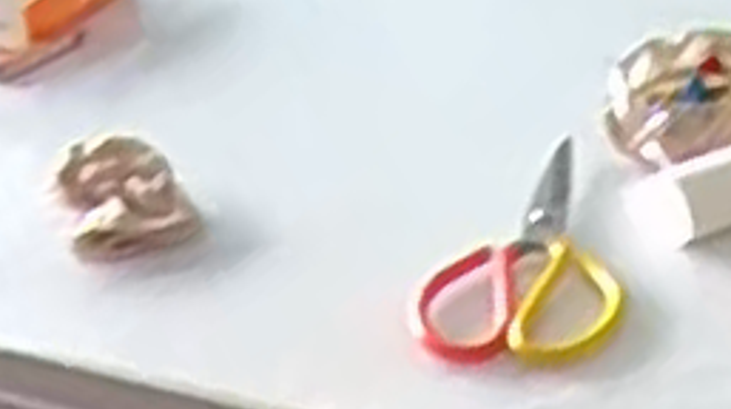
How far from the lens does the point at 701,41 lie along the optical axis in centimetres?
106.7

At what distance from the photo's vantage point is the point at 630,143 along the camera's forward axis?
1030 millimetres

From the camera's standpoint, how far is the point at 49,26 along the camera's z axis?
1326 millimetres

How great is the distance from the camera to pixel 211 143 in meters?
1.280

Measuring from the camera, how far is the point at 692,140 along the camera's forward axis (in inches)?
38.90

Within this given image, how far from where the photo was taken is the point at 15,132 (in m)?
1.273

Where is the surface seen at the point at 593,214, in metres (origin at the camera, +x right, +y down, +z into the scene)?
(0.131, 0.006, 0.991)

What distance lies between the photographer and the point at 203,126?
1.289m

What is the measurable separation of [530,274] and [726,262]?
0.357 ft

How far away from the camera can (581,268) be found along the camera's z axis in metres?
0.926

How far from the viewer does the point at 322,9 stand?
4.308 ft

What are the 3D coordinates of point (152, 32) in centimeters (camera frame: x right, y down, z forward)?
(-15.8, -12.8, 131.3)

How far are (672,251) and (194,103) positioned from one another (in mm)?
469

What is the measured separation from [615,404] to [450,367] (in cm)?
9.1

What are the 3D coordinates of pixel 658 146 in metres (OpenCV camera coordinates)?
(0.171, -0.034, 1.003)
